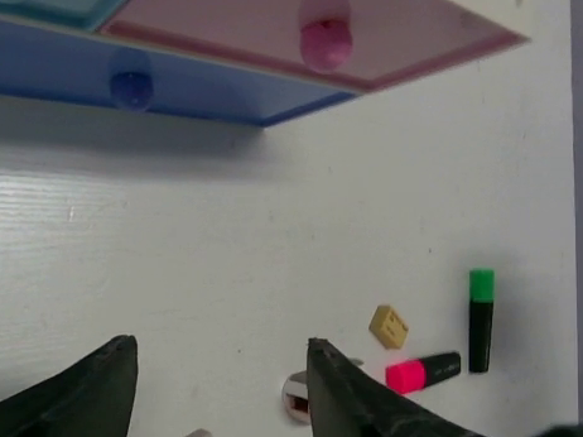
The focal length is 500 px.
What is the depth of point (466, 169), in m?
0.491
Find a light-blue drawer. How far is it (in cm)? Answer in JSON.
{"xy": [80, 6], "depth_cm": 14.9}
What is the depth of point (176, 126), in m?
0.280
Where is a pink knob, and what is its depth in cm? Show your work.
Pixel: (327, 42)
Endpoints: (300, 46), (352, 46)
Size in pixels = 352 - 300 = 52 px
Physical size ≈ 1.9 cm
Depth = focal length * physical size / size in pixels = 500 * 1.9 / 52 = 18.3 cm
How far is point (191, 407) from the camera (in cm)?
28.9
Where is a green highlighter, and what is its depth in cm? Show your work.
Pixel: (481, 278)
Endpoints: (480, 373), (482, 269)
Size in pixels = sqrt((482 - 480)^2 + (373 - 269)^2) = 104 px
Physical size ≈ 10.4 cm
Depth = focal length * physical size / size in pixels = 500 * 10.4 / 104 = 50.0 cm
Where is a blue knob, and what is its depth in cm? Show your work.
Pixel: (130, 89)
Endpoints: (111, 91), (153, 91)
Size in pixels = 153 - 111 = 42 px
Physical size ≈ 1.8 cm
Depth = focal length * physical size / size in pixels = 500 * 1.8 / 42 = 21.4 cm
